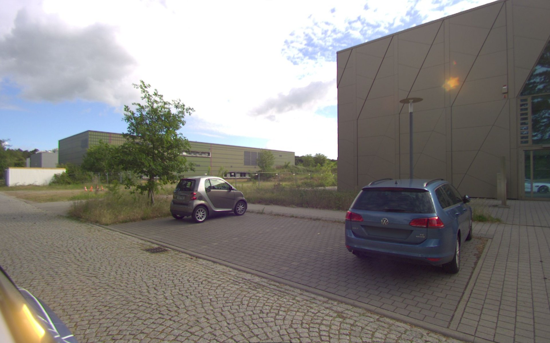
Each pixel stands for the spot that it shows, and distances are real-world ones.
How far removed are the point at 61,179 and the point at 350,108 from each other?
4121 cm

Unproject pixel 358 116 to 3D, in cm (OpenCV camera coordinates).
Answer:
(592, -357, 1934)

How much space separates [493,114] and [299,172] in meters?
64.7

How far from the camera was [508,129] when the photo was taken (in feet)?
46.3

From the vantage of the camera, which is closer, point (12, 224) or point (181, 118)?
point (12, 224)

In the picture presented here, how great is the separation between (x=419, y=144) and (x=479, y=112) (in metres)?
3.22

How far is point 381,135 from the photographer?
1823 cm

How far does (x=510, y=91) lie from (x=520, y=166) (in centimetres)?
364

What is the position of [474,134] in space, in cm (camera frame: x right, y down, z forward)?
(1072, -183, 1507)

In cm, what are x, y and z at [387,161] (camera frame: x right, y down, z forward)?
(736, -52, 1797)

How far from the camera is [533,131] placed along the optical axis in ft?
44.5

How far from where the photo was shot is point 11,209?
14.8 meters

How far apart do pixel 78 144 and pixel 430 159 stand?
6611 cm

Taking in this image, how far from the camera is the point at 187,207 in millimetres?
9603

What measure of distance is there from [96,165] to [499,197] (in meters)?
47.7

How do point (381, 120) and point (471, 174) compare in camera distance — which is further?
point (381, 120)

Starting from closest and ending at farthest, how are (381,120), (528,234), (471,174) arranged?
(528,234) → (471,174) → (381,120)

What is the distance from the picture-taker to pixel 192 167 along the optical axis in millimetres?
14444

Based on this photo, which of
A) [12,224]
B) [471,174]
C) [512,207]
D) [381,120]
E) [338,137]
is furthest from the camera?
[338,137]

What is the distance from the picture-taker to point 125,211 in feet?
35.1

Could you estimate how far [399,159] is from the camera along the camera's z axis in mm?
17515

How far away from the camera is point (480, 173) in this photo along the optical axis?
1485 cm

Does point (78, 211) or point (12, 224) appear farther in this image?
point (78, 211)
